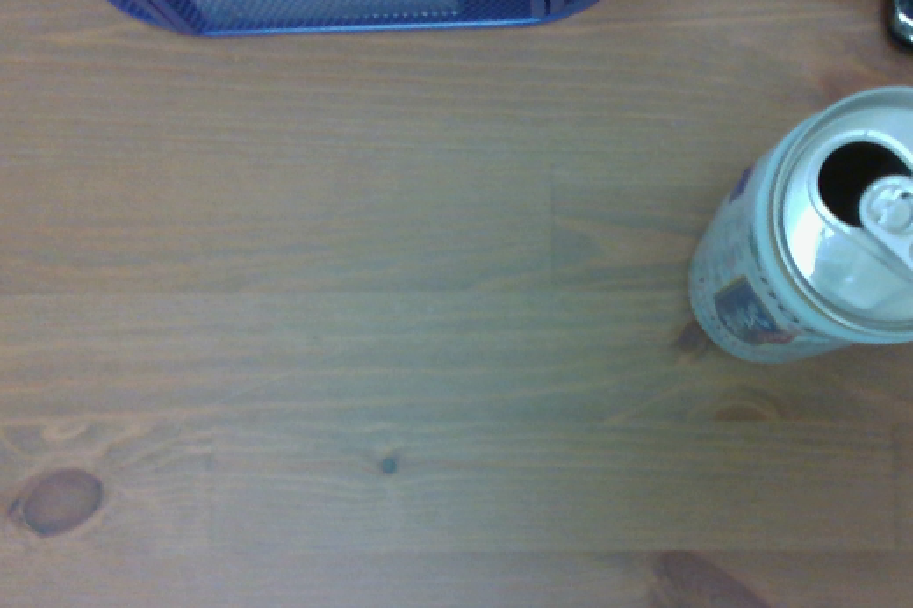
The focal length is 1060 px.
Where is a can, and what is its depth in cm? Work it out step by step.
Location: (871, 231)
Edge pixels: (834, 107), (872, 342)
Size in the image = √((872 - 834)² + (342 - 107)²) = 238 px
Real size ≈ 5.2 cm
Distance = focal length × real size / size in the image = 1060 × 5.2 / 238 = 23.2 cm
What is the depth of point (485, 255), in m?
0.380
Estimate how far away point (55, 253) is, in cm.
38.1
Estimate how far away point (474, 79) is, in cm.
38.2
